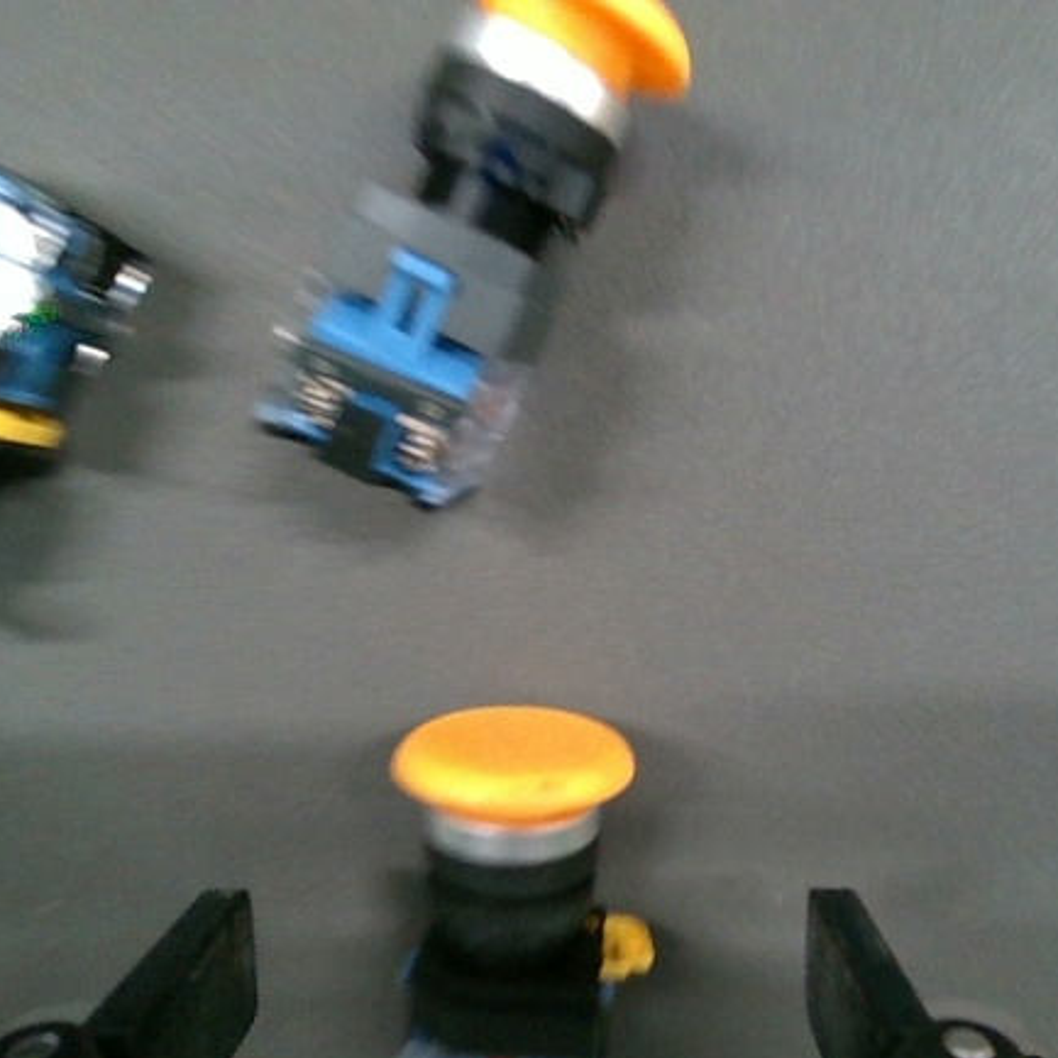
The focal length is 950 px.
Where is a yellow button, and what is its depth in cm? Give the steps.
Pixel: (514, 763)
Opposite edges: (392, 766), (634, 766)
Apparent size = 634 - 392 = 242 px
Physical size ≈ 4.0 cm
Depth = focal length * physical size / apparent size = 950 * 4.0 / 242 = 15.7 cm
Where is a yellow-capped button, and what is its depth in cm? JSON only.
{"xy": [629, 42], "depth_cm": 13.1}
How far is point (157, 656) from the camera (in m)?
0.179
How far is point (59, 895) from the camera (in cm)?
18.5
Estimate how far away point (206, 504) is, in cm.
17.5
